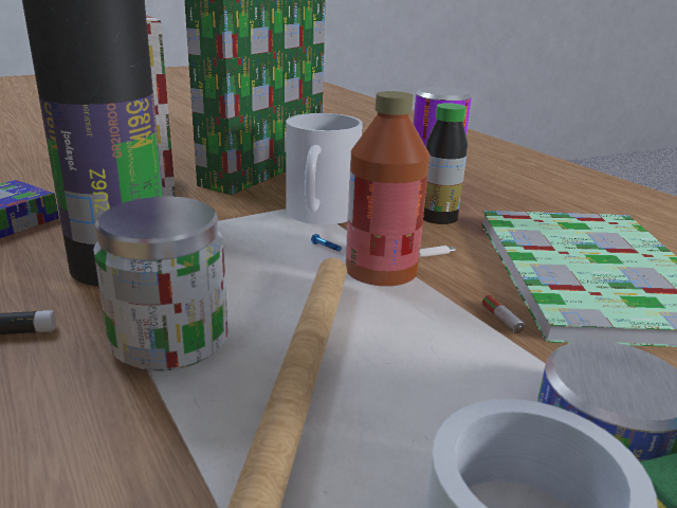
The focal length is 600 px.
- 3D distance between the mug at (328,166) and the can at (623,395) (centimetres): 36.5
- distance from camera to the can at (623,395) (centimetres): 35.2
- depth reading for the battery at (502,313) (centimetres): 48.5
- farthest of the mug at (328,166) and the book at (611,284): mug
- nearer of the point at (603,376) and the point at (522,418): point at (522,418)
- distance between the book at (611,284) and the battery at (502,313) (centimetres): 11.1
